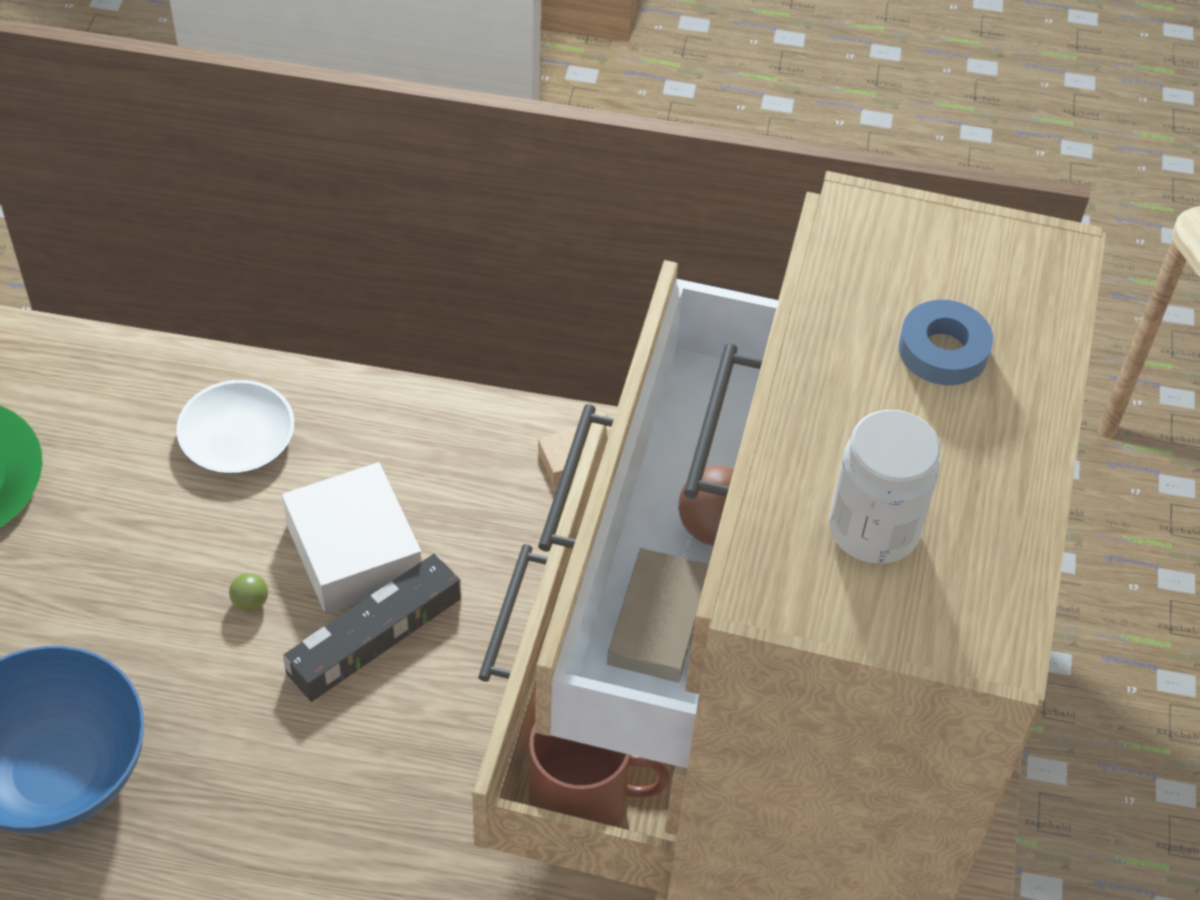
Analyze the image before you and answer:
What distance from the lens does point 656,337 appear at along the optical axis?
1655 mm

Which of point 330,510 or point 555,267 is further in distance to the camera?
point 555,267

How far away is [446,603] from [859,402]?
690mm

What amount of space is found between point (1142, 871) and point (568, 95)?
1637mm

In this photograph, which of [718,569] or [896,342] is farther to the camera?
[896,342]

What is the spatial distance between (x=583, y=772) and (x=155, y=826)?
0.424 meters

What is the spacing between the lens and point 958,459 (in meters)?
1.416

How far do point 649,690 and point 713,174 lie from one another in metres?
0.862

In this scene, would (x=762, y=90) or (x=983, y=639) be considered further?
(x=762, y=90)

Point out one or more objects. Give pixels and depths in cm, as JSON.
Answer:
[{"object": "bowl", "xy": [235, 426], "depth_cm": 214.4}, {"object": "box", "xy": [658, 615], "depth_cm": 157.2}]

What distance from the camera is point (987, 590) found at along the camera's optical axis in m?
1.349

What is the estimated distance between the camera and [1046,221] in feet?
5.120

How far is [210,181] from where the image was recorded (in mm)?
2410

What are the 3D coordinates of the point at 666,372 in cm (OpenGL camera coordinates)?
(5.9, 6.8, -172.5)

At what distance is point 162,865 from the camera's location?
1.838m

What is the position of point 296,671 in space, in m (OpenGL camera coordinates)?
(-0.298, -0.218, -1.926)

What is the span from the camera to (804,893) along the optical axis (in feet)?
5.254

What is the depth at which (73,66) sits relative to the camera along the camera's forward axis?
229.4 cm
